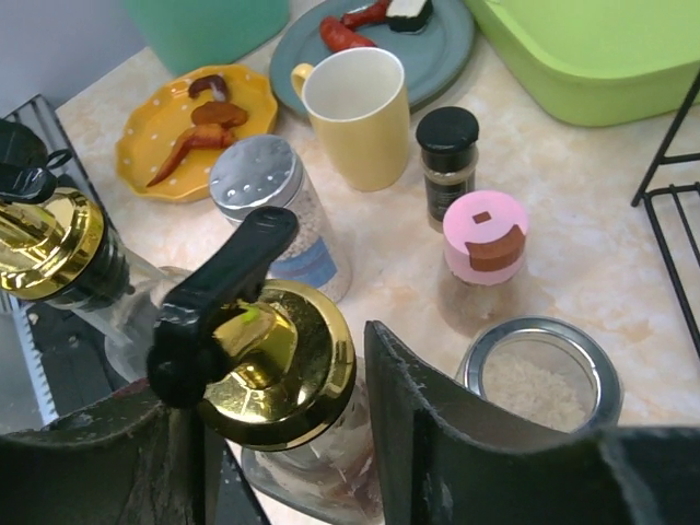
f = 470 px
What is the distance between the camera and the point at [638, 408]? approximately 0.311 m
What's the camera's distance to the point at [59, 314]? approximately 0.442 m
Between the point at [277, 200] and the point at [264, 361], how far is it? approximately 0.182 m
I'm wondering how far the point at [638, 408] is from the point at [59, 314]. approximately 0.488 m
i need the depth for the point at [264, 361] approximately 0.098 m
Which is farther out, the point at [256, 125] or the point at [277, 200]? the point at [256, 125]
Estimate depth: the point at [235, 100]. approximately 0.535 m
